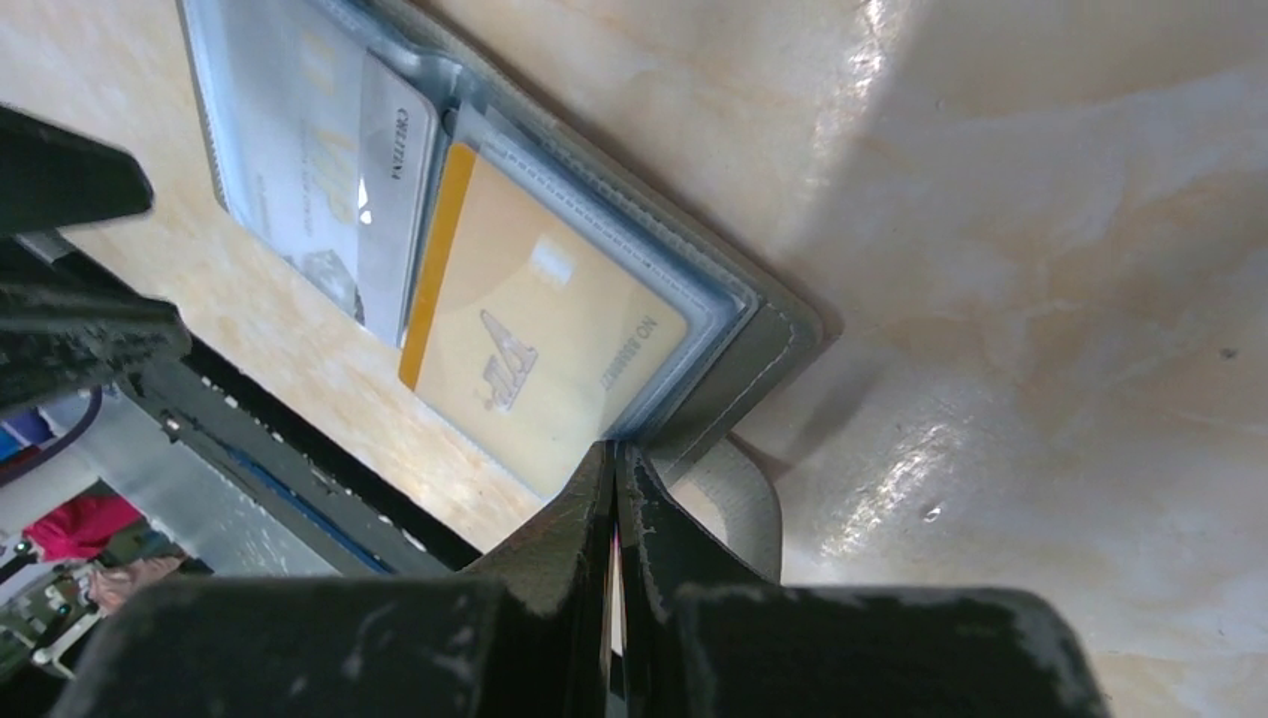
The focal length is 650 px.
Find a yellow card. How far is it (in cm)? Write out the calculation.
Location: (543, 335)
Endpoints: (424, 255), (620, 412)
Apparent size = √((620 - 424)² + (412 - 255)²) = 251 px
Actual size ≈ 5.4 cm
Depth = focal length × actual size / apparent size = 650 × 5.4 / 251 = 14.0 cm
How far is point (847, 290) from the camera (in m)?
0.105
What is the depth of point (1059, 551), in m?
0.111
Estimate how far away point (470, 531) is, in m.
0.258
